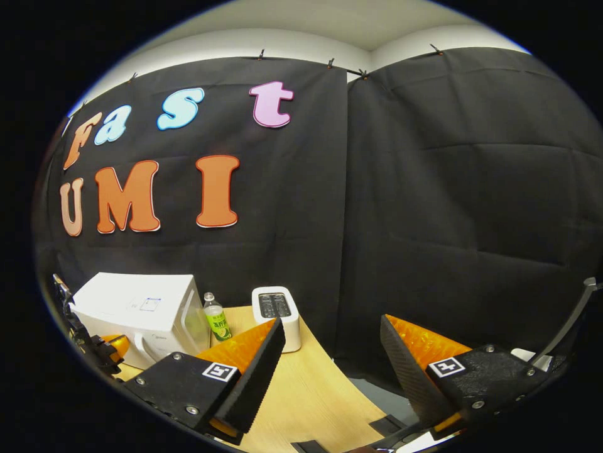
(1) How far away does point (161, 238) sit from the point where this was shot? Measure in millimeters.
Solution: Along the camera's viewing axis, point (161, 238) is 657 millimetres out.
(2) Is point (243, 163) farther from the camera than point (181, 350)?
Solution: yes
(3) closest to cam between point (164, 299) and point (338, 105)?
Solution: Of point (338, 105) and point (164, 299), the one nearer the lens is point (164, 299).
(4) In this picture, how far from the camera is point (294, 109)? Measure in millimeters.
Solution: Point (294, 109) lies at roughly 745 millimetres from the camera.
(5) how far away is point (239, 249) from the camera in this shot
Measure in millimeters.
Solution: In this image, the depth of point (239, 249) is roughly 783 millimetres.
